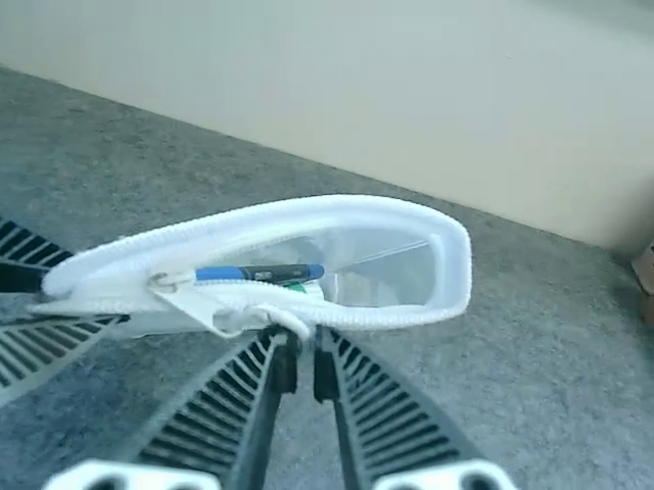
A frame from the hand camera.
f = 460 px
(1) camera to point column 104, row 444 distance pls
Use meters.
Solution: It's about 0.24 meters away.
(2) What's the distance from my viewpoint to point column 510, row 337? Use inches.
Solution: About 15 inches.
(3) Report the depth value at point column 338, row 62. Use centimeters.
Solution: That's 46 centimeters.
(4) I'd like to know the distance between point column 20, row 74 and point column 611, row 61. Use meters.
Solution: ~0.61 meters
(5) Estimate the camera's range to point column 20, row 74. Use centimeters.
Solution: 49 centimeters, roughly.
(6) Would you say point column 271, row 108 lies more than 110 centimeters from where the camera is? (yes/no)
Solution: No
